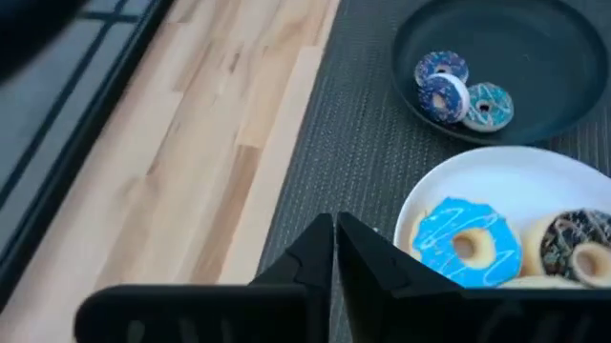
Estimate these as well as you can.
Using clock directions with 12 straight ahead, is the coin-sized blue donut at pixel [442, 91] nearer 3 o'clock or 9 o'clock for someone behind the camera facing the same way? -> 3 o'clock.
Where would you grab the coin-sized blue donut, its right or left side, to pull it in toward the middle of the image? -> Left.
